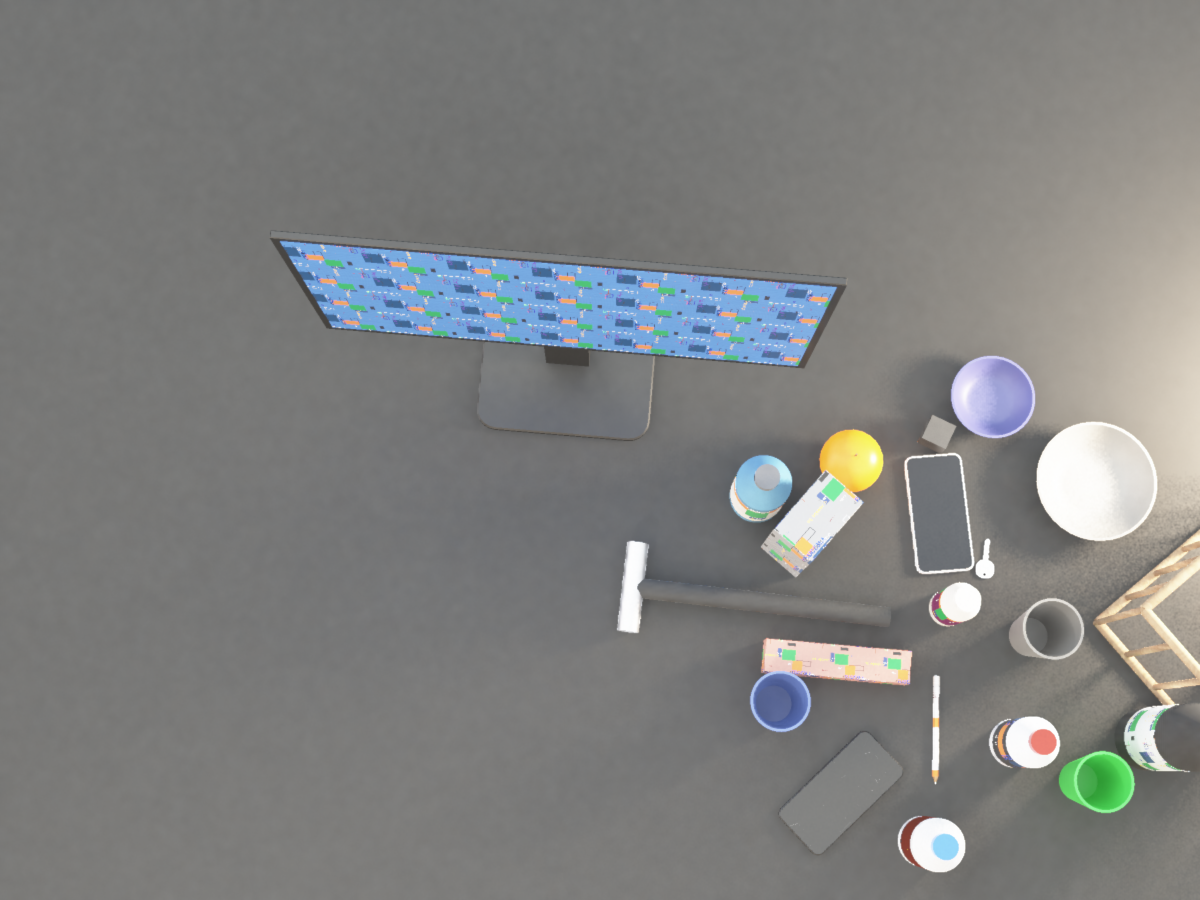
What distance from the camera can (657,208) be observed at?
7.177 feet

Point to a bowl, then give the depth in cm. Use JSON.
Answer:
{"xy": [1096, 481], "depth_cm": 211.7}

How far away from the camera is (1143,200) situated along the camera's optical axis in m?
2.19

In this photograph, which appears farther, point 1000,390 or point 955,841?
point 1000,390

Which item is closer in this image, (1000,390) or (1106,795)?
(1106,795)

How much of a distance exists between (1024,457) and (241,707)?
1029mm

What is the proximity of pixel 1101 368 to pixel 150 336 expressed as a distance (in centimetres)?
122.0

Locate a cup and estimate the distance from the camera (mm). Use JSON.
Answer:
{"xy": [1098, 781], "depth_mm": 2046}

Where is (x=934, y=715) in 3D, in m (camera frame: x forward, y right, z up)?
(2.062, 0.411, -0.326)

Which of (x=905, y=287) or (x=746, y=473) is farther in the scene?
(x=905, y=287)

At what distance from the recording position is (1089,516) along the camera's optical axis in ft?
6.92

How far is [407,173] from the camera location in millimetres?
2197

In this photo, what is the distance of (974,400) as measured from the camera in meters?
2.14

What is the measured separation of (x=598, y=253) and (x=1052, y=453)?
0.63m

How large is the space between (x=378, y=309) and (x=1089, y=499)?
0.92 meters

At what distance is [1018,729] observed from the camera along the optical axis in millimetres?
1957

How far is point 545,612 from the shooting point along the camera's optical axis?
6.861 ft

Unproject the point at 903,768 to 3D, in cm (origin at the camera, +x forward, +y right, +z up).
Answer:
(205.6, 37.2, -39.0)

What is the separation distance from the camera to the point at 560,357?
2.10 m
